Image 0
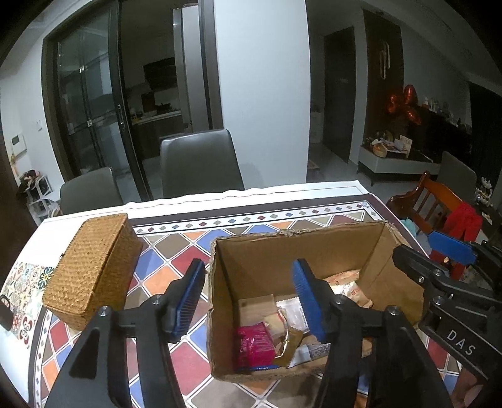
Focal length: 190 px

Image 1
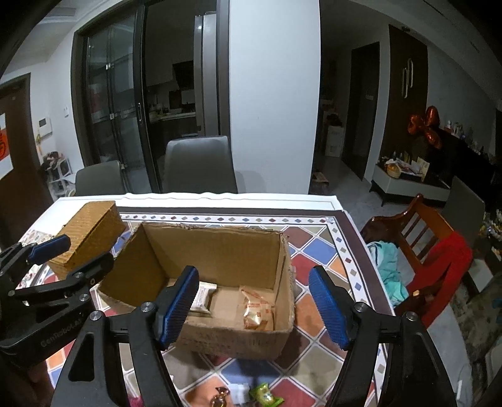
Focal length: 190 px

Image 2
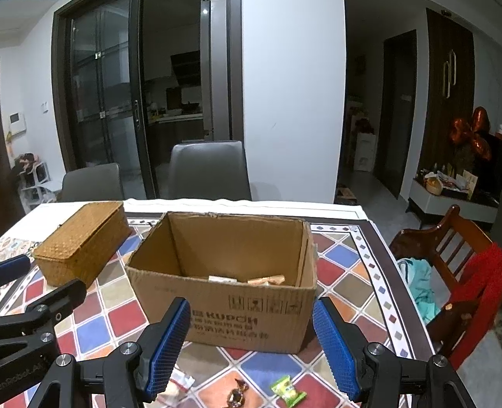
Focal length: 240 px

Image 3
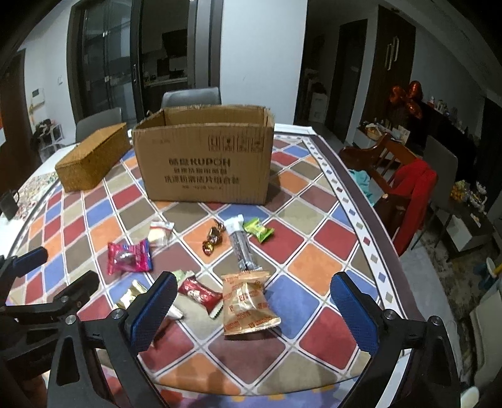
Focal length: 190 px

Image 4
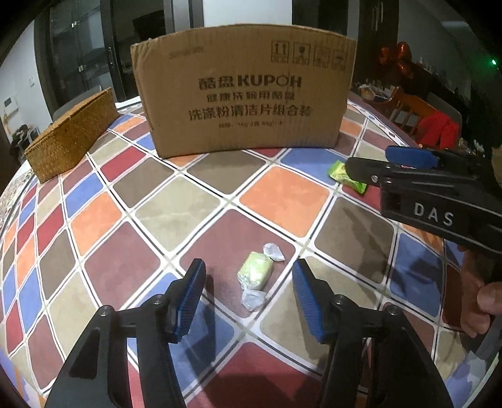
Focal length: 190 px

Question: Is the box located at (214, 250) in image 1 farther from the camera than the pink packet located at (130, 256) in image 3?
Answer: Yes

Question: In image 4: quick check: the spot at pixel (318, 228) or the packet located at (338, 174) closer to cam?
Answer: The spot at pixel (318, 228)

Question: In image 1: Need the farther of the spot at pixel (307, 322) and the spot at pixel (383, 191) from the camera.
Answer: The spot at pixel (383, 191)

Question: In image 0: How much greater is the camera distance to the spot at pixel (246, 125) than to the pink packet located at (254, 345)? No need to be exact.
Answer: 973 mm

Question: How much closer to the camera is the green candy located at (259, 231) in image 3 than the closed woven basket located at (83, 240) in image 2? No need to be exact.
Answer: 123 mm

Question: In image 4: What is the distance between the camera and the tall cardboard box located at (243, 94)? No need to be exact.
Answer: 169 mm

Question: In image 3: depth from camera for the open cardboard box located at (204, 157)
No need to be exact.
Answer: 283 mm

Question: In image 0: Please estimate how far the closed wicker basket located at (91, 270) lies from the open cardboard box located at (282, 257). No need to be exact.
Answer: 317 mm

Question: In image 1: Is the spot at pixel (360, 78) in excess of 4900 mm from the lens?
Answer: No

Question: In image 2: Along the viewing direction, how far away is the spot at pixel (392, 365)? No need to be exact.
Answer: 57 mm

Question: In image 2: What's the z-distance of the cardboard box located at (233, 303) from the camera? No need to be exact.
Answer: 253 mm

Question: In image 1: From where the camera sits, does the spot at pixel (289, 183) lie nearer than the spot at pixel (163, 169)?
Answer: Yes

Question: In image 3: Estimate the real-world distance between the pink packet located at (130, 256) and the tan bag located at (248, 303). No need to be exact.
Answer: 179 mm

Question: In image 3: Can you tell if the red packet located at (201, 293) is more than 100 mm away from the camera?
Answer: Yes

